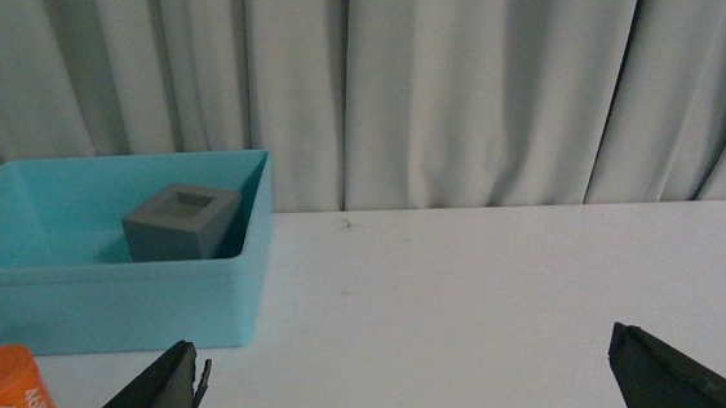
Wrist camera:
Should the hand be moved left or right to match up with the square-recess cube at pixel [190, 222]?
left
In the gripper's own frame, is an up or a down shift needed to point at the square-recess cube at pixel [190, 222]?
down
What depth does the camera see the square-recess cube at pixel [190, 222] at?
50.1 centimetres
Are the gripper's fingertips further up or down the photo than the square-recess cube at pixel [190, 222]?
down
